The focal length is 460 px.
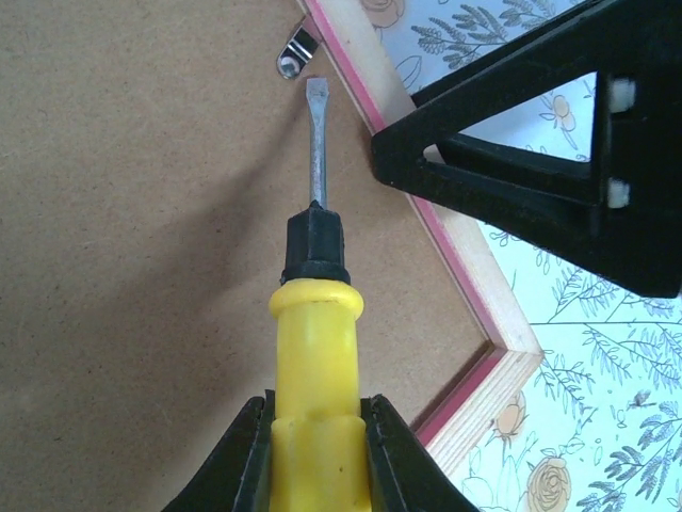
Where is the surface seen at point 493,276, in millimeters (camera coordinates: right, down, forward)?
(53, 7, 165)

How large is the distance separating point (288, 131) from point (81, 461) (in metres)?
0.096

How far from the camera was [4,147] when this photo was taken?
96mm

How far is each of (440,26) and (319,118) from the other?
0.284 feet

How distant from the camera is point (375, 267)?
0.479 feet

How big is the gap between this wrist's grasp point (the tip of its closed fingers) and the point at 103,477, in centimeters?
4.8

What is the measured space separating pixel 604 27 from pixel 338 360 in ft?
0.257

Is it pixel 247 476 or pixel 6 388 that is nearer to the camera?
pixel 247 476

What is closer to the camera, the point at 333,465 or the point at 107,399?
the point at 333,465

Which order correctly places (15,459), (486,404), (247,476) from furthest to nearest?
(486,404) → (15,459) → (247,476)

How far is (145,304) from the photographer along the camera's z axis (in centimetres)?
11.0

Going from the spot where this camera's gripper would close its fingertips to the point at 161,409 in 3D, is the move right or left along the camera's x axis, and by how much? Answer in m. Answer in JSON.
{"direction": "left", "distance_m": 0.037}

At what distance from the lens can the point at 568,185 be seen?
129 millimetres

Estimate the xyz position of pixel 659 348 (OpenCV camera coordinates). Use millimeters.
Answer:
(157, 46, 239)

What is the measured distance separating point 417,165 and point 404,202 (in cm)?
2.2

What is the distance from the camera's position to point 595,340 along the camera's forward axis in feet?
0.698

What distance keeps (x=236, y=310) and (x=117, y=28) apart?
0.252 feet

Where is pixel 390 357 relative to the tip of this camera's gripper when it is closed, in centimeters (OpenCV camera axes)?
(2.0, -0.2, 5.3)

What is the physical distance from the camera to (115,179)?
0.108m

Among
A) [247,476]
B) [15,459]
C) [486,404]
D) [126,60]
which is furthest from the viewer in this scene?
[486,404]

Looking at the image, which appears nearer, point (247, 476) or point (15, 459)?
point (247, 476)

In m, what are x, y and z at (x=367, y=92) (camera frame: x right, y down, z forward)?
(0.007, -0.048, 0.137)

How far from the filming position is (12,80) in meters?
0.097

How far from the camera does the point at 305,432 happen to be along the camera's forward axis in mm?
75

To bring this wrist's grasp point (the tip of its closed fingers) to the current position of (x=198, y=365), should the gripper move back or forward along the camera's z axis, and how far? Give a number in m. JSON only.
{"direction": "forward", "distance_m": 0.021}

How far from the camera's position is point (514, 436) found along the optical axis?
0.183 meters

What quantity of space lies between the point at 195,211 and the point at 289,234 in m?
0.032
